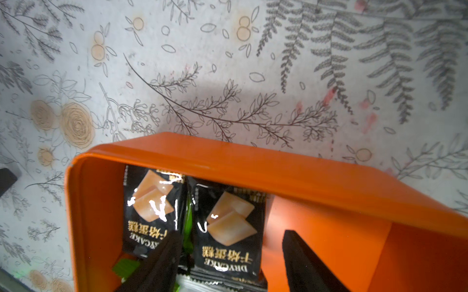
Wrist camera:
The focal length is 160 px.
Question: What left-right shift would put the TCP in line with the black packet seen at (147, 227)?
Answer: Left by 6cm

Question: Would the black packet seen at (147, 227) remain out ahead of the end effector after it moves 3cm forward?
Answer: Nope

